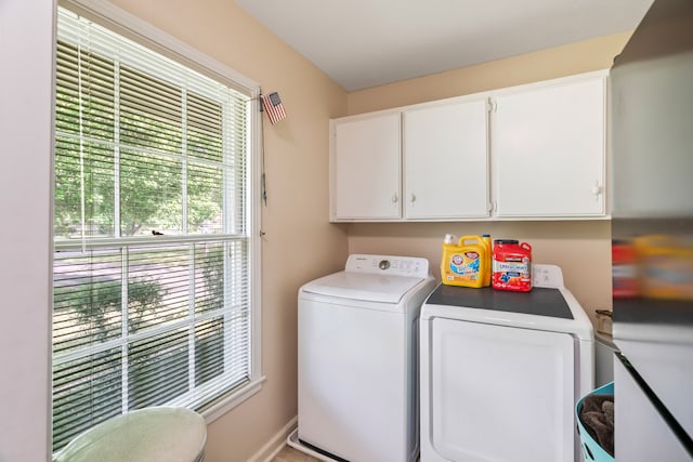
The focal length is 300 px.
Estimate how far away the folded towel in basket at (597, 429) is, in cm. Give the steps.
Opposite edges: (611, 395), (611, 457)
Actual size ~ 18.4 cm
Size in pixels = 457 - 395 = 62 px
Depth = focal length * actual size / size in pixels = 300 * 18.4 / 62 = 89.0 cm
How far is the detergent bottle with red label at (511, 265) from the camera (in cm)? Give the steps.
Opposite edges: (511, 239), (511, 291)
Actual size ~ 31.5 cm
Size in pixels = 291 - 239 = 52 px
Depth = focal length * actual size / size in pixels = 300 * 31.5 / 52 = 181.7 cm
